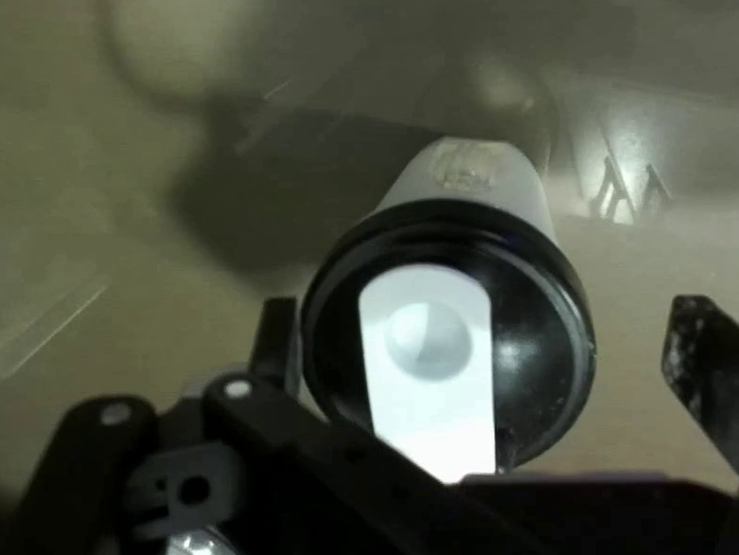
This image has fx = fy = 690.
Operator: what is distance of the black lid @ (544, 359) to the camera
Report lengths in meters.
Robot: Approx. 0.205 m
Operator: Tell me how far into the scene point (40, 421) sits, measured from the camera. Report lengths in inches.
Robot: Approx. 19.0 in
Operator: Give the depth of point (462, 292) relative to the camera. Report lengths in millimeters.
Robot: Approx. 178 mm
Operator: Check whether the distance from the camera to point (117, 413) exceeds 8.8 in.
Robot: No
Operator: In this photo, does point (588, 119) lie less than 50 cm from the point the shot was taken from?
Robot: Yes
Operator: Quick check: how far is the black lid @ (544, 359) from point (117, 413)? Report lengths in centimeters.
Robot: Approx. 13.3 cm
